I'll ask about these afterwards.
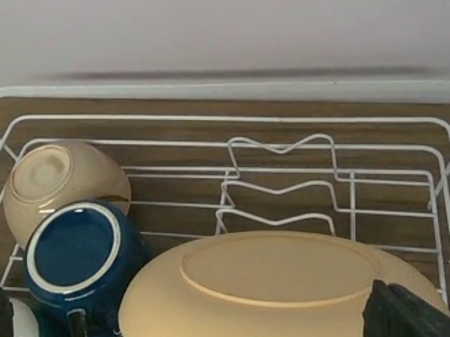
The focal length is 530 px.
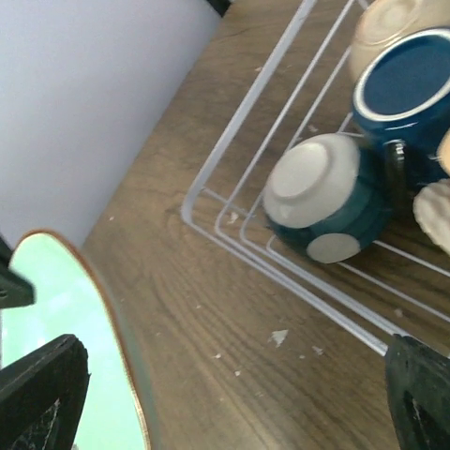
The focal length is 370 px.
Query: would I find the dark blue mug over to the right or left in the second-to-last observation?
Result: Left
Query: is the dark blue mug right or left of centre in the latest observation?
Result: Right
